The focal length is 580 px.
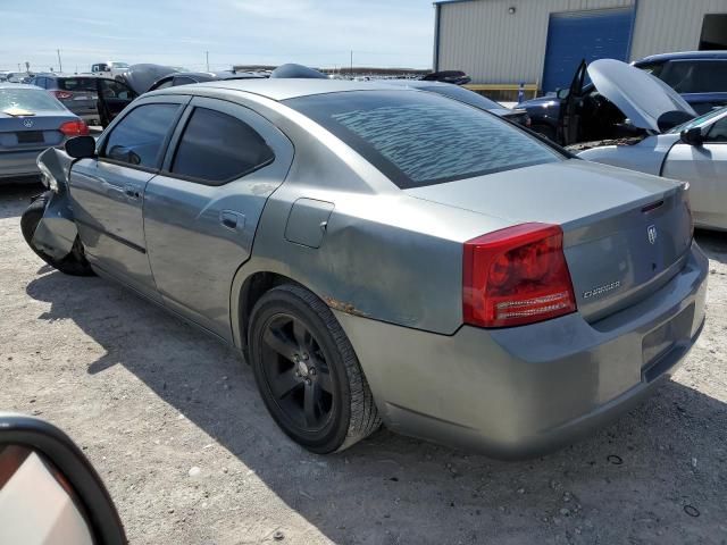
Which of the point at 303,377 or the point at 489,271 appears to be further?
the point at 303,377

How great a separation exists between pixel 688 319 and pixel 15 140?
314 inches

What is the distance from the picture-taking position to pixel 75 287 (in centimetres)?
470

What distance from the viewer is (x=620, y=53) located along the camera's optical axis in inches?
849

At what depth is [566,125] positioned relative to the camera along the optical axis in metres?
7.61

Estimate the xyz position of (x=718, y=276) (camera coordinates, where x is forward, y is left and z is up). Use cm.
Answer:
(468, -286, -3)

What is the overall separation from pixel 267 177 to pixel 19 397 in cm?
185

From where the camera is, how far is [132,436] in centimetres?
276

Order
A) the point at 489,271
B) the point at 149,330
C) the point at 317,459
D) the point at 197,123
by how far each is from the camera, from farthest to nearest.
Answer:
the point at 149,330 > the point at 197,123 > the point at 317,459 > the point at 489,271

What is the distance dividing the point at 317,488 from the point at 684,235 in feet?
6.21

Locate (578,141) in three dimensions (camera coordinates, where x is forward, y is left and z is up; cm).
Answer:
(799, -296, 180)

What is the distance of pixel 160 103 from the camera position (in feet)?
11.5

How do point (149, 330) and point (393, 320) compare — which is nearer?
point (393, 320)

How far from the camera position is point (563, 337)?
6.12 ft

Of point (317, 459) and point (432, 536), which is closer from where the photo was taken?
point (432, 536)

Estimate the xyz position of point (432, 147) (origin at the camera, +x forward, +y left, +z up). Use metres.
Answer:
(2.55, -0.30, 0.55)

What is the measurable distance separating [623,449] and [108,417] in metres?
2.45

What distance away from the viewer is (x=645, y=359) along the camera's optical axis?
2.15 meters

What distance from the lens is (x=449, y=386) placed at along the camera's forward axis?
1.96m

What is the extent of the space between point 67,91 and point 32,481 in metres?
16.4

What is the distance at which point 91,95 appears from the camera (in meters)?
15.3

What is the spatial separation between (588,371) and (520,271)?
1.36 feet

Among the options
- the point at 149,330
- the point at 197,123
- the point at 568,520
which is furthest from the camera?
the point at 149,330
